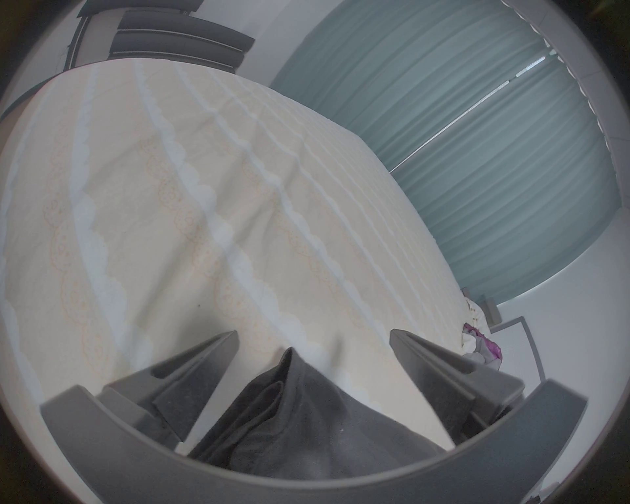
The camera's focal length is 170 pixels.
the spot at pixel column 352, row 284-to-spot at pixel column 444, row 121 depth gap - 726 millimetres
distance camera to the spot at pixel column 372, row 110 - 1137 millimetres
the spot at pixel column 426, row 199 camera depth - 1239 millimetres
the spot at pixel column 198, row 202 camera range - 100 millimetres
